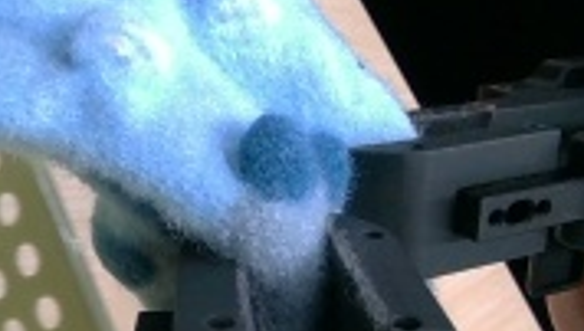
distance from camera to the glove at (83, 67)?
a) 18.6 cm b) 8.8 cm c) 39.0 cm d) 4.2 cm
b)
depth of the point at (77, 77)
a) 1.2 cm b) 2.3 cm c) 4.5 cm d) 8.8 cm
d)
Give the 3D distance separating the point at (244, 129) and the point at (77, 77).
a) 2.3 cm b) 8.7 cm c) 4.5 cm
a)
